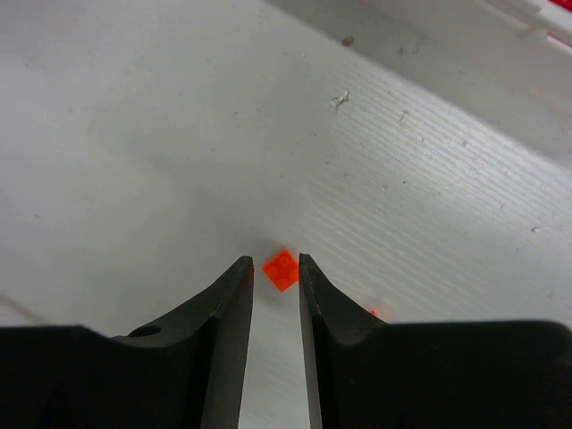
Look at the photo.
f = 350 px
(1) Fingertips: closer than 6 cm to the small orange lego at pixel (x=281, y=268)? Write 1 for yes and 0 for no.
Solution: 1
